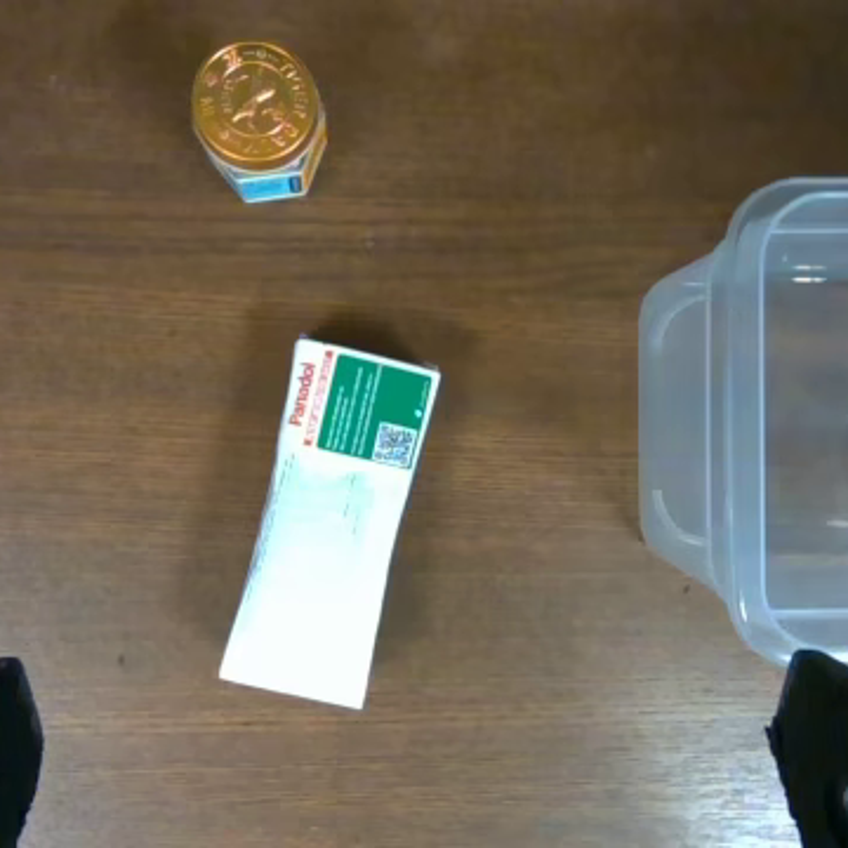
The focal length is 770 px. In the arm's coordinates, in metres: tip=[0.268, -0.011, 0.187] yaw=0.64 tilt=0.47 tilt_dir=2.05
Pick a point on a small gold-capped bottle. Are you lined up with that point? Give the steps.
Small gold-capped bottle: at (255, 118)
Where the gripper would land: (373, 525)
Offset right in the image ≈ -0.040 m
Offset up in the image ≈ 0.131 m
Image right, in the arm's axes = (cos(yaw), sin(yaw)) = (cos(0.64), sin(0.64)) = (0.802, 0.597)
Image up, in the arm's axes = (-sin(yaw), cos(yaw)) = (-0.597, 0.802)
Move = offset right · image right + offset up · image up = -0.040 · (0.802, 0.597) + 0.131 · (-0.597, 0.802) = (-0.110, 0.081) m
New position = tip + move = (0.268, -0.011) + (-0.110, 0.081) = (0.158, 0.070) m
Distance to move = √((-0.110)² + 0.081²) = 0.137 m
Lined up (within 0.02 m)? 0.137 ≥ 0.02, so no
